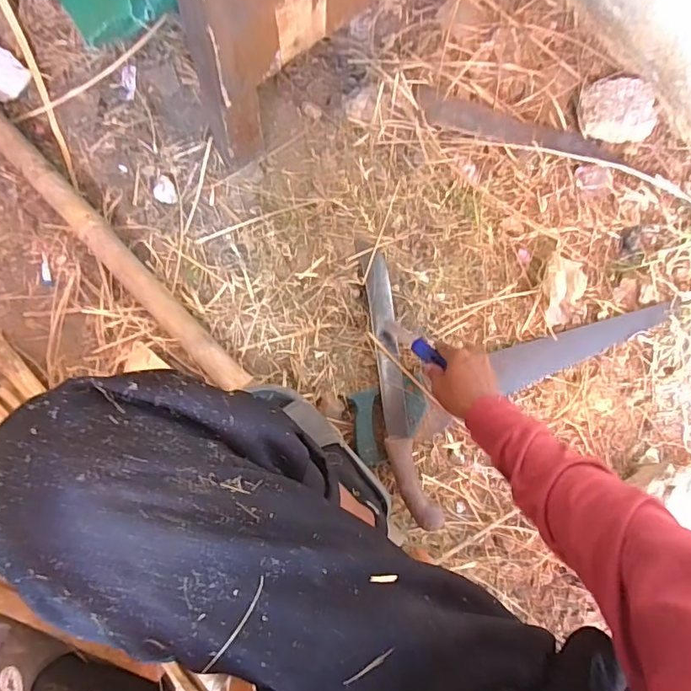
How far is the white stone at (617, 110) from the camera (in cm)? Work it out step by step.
Edge pixels: (576, 111), (657, 111)
Actual size ~ 12.3 cm
Size in pixels = 657 - 576 = 81 px
Focal length ~ 500 px
Distance = focal length * actual size / size in pixels = 500 * 12.3 / 81 = 75.9 cm
